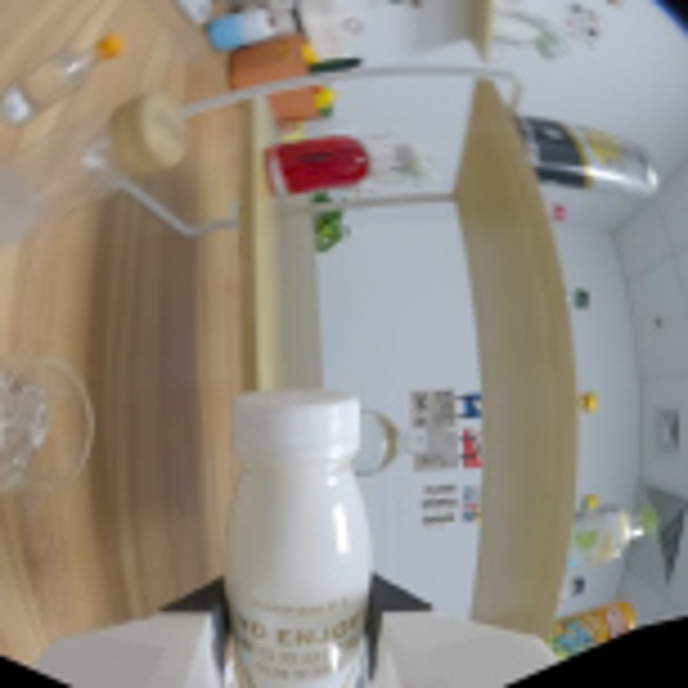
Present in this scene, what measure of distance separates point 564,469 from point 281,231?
0.24m

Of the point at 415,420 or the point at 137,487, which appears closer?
the point at 137,487

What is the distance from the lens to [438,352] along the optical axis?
2030 millimetres

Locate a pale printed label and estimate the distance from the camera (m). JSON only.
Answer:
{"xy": [299, 645], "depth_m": 0.079}

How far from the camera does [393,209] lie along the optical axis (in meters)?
1.98

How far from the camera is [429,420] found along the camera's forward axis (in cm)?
198.1

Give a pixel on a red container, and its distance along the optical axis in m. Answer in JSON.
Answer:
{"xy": [321, 168], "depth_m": 0.240}

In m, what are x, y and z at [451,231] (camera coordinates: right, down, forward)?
(0.623, -0.644, 2.120)

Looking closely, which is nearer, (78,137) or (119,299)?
(78,137)

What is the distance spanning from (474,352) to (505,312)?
182.4 cm

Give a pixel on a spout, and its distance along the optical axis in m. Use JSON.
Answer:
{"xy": [42, 195], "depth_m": 0.134}

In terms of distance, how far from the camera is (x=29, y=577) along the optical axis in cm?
15.7

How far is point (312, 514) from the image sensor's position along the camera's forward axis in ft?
0.28

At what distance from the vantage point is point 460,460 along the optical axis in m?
1.93

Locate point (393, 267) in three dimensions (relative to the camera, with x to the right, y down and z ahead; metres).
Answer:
(0.277, -0.421, 2.122)

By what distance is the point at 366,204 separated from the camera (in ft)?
1.39

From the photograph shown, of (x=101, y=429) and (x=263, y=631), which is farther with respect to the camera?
(x=101, y=429)

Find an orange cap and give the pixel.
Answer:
(110,47)

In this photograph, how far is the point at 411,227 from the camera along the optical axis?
2.15 m

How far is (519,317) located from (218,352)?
0.40 meters

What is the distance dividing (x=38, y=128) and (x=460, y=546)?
2253 mm
